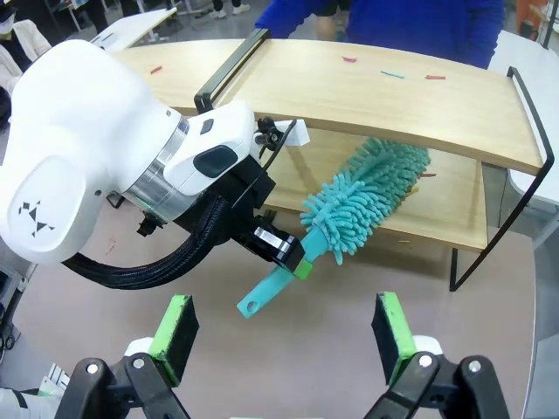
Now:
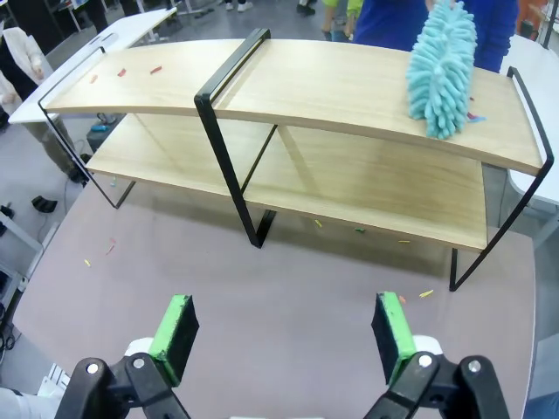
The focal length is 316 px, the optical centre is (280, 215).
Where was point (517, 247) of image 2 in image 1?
[517, 247]
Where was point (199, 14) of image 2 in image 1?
[199, 14]
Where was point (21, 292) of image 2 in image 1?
[21, 292]
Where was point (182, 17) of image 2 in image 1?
[182, 17]
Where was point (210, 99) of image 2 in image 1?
[211, 98]
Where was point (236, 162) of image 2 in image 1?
hidden
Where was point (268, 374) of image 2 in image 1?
[268, 375]
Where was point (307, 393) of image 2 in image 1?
[307, 393]
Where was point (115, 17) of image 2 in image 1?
[115, 18]
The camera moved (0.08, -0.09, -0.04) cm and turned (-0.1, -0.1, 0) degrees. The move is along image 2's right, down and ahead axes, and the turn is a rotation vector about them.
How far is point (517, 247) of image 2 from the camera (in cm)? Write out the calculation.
Same point in image 1: (517, 247)
Lens distortion: too large to triangulate
Depth: about 54.7 cm
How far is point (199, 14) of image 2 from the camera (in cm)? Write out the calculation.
Same point in image 1: (199, 14)
Lens distortion: too large to triangulate
Depth: about 370.7 cm
